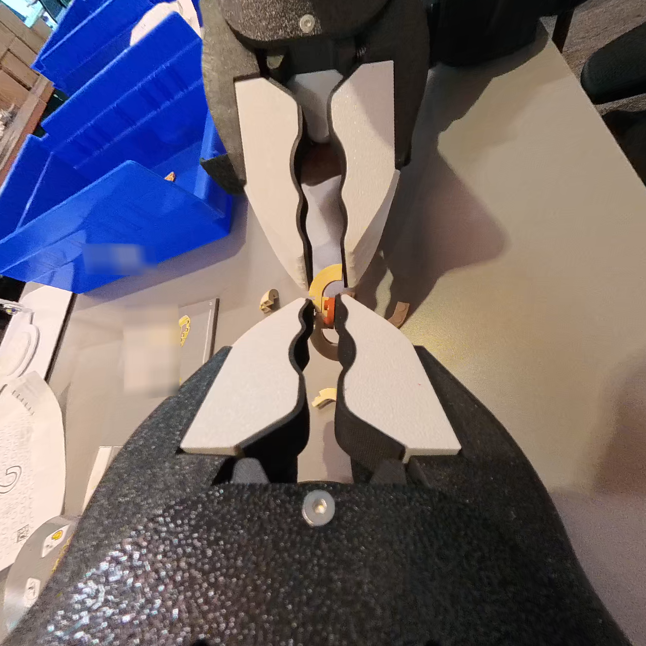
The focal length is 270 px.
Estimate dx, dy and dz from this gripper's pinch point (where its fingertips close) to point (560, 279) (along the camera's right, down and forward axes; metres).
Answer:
(0.132, -0.013, 0.006)

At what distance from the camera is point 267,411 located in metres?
0.071

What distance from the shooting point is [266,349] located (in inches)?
3.61

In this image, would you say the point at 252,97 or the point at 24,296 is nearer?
the point at 252,97

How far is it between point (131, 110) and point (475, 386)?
47.8cm

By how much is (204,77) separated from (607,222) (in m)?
0.215

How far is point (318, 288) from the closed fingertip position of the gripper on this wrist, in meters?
0.012

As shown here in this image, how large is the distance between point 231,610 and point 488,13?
0.315 m

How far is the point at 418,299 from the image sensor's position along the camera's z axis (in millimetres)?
179

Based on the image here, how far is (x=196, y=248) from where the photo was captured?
0.983ft

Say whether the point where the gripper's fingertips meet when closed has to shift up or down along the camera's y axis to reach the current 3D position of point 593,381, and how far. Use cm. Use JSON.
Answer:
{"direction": "down", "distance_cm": 3.9}

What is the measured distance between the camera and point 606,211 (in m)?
0.151

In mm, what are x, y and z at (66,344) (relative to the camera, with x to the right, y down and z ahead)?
(-330, 28, 349)

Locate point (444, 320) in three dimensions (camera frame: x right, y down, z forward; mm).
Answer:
(75, -2, 168)

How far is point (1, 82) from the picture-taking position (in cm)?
160.5

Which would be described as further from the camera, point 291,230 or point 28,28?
point 28,28

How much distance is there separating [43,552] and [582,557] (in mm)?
321

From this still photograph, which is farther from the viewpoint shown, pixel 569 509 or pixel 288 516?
pixel 569 509

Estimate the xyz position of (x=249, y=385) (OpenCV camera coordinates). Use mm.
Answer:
(-21, 18, 78)

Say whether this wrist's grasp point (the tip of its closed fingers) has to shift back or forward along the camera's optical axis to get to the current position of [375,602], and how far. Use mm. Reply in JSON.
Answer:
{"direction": "back", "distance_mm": 104}

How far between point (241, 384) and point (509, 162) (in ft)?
0.729

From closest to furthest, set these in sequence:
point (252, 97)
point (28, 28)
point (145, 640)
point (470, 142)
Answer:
1. point (145, 640)
2. point (252, 97)
3. point (470, 142)
4. point (28, 28)

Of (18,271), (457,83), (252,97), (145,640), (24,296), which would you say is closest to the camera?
(145,640)

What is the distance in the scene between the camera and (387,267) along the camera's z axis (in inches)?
7.70

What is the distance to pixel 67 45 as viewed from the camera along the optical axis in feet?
1.404

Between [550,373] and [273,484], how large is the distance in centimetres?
15.1

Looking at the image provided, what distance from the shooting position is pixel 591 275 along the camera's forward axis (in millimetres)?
144
